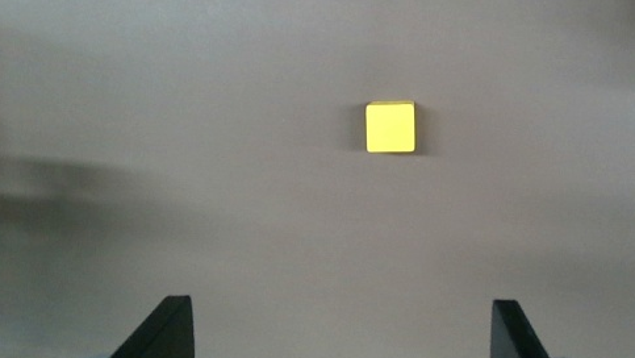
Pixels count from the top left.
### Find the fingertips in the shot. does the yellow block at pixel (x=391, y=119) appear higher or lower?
higher

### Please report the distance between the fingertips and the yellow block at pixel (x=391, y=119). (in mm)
374 mm

